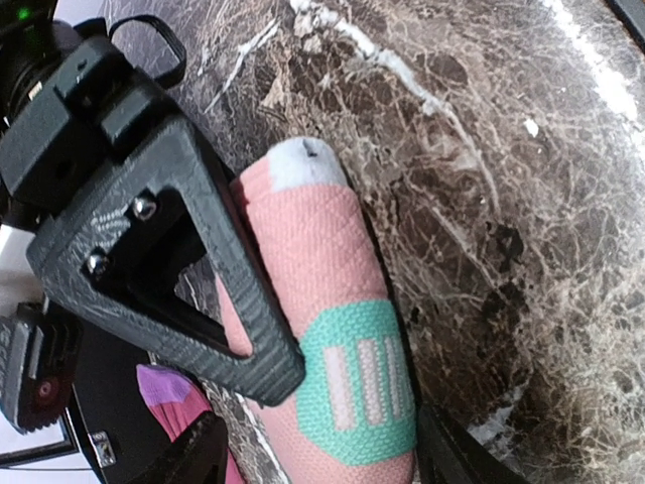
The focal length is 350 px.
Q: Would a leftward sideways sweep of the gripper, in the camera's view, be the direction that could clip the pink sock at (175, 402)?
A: yes
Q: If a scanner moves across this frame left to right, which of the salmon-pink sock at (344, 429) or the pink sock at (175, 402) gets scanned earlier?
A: the pink sock
